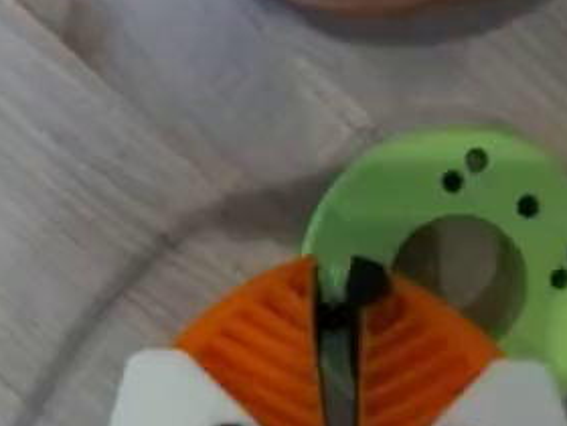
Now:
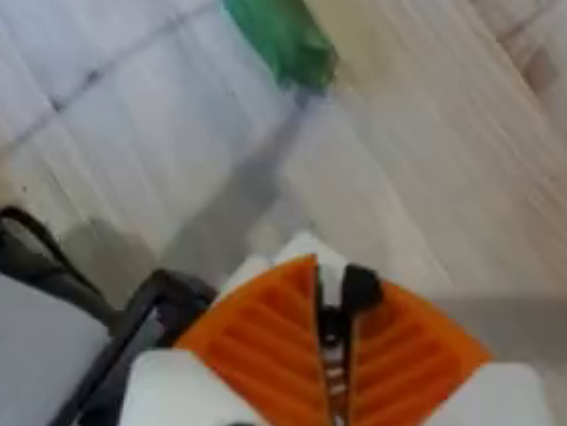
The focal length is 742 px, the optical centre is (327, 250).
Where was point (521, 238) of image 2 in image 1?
[136, 316]
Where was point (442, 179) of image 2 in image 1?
out of view
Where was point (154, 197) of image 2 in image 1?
out of view
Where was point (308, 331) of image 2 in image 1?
on the gripper
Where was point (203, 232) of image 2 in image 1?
out of view
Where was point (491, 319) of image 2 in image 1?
out of view
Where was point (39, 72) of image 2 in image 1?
out of view
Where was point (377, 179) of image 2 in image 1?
out of view
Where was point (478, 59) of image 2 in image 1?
out of view
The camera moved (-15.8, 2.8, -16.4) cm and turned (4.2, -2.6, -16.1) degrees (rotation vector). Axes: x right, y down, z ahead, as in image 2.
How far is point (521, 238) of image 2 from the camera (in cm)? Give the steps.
Same point in image 1: (136, 316)
Lens distortion: small
Without the rotation = (136, 316) rotated by (-4.2, 2.6, 16.1) degrees = (152, 319)
Shift in x = 152 - 521 = -369 px
Pixels from centre = 152 - 327 = -175 px
Depth = (focal length * move right - pixels from centre * move ahead) / shift = (742 * (-15.8) - (-175) * (-16.4)) / (-369) = (-11723.6 - 2870) / (-369) = -14593.6 / (-369) = 39.5 cm
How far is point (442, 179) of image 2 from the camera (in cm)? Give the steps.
Same point in image 1: out of view, so can't triangulate
Depth by eye ~ 40.2 cm
